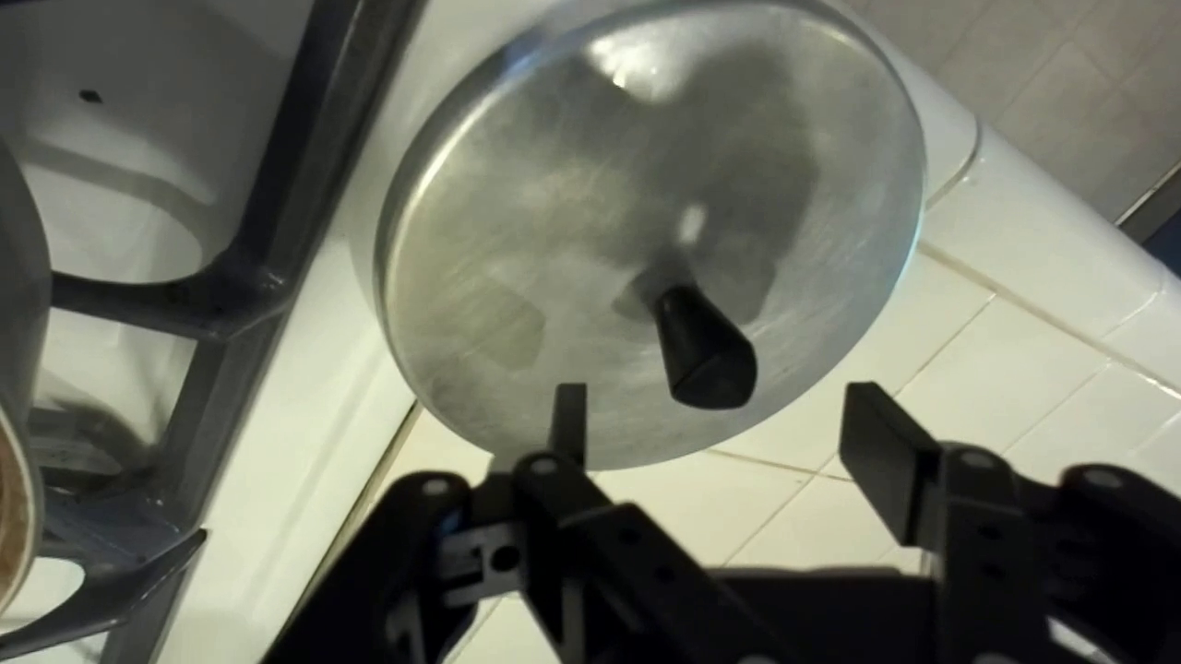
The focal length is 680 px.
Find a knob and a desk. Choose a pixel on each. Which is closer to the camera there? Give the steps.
Knob: at (705, 354), depth: about 16.5 cm
Desk: at (1051, 368), depth: about 32.1 cm
Depths: 16.5 < 32.1
Answer: knob
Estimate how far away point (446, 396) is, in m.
0.195
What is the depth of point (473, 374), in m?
0.192
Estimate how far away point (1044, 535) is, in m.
0.111
